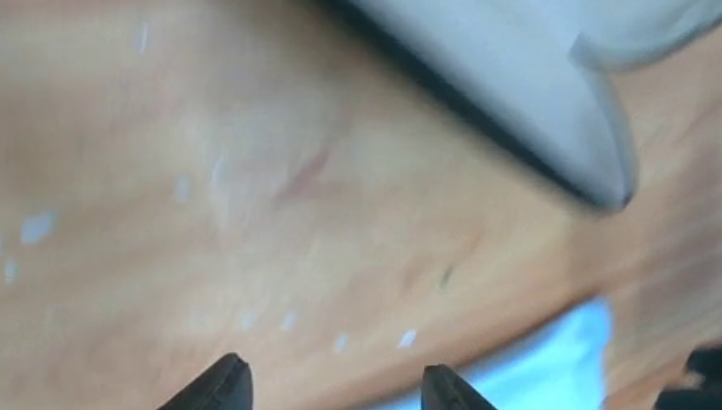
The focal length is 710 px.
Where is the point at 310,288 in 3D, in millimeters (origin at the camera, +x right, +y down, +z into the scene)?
(-16, 27, 223)

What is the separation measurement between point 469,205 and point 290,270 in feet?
0.222

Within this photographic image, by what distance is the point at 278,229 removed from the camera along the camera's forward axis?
8.37 inches

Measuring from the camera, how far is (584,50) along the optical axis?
9.94 inches

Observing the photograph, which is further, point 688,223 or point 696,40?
point 688,223

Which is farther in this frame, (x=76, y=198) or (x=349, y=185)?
(x=349, y=185)

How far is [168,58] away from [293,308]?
83mm

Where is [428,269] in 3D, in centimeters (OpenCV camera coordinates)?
(2.3, 2.2, 24.3)

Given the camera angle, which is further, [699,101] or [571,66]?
[699,101]

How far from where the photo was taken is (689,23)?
0.274m

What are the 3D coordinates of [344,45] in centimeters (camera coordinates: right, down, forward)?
(-0.5, -4.5, 20.9)

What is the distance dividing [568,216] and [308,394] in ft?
0.385

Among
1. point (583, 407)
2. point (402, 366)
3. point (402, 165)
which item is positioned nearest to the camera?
point (402, 165)

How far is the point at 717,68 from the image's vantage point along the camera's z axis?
0.944 ft

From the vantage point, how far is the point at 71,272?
186 millimetres

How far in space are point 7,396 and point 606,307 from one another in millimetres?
224

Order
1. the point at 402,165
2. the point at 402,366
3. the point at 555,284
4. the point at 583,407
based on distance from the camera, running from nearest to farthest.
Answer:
the point at 402,165 → the point at 402,366 → the point at 555,284 → the point at 583,407

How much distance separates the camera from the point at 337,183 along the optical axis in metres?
0.219

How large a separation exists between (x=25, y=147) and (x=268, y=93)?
0.065 metres

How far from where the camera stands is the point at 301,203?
0.703 ft

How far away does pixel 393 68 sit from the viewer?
218 mm

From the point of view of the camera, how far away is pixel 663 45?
0.885ft

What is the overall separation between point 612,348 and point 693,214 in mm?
65
